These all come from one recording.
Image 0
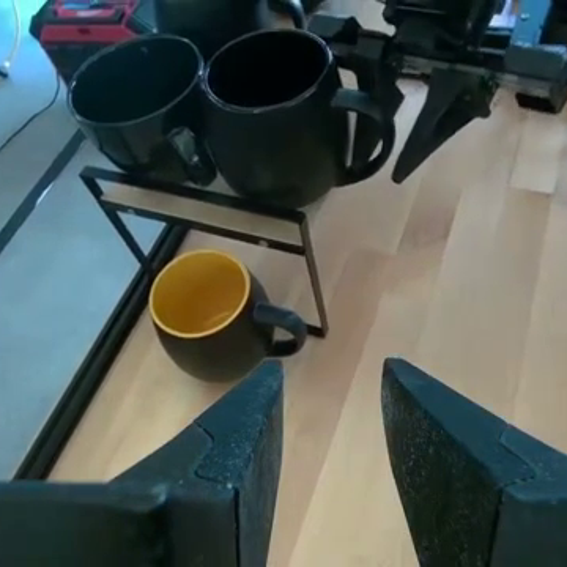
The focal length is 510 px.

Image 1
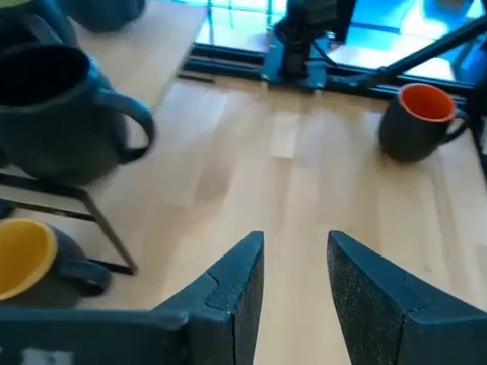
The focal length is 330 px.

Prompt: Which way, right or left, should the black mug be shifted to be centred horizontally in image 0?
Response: right

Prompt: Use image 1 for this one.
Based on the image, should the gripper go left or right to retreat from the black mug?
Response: right

